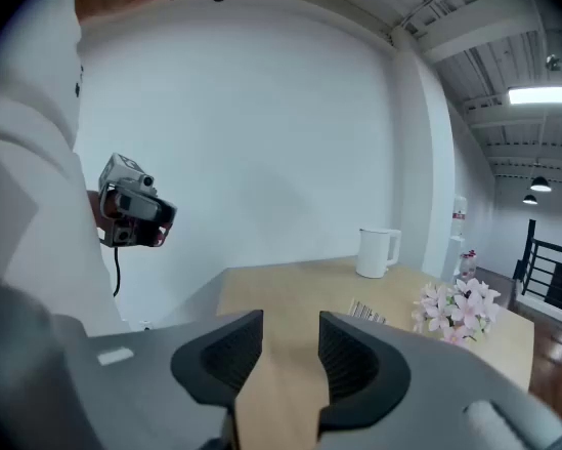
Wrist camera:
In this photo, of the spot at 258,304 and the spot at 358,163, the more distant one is the spot at 358,163.
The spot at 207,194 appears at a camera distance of 70 cm.
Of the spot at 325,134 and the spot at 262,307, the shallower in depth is the spot at 262,307.
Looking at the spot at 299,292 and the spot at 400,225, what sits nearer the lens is the spot at 299,292.
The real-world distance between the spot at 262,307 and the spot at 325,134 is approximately 90 cm.
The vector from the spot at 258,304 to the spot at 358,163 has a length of 95 cm.
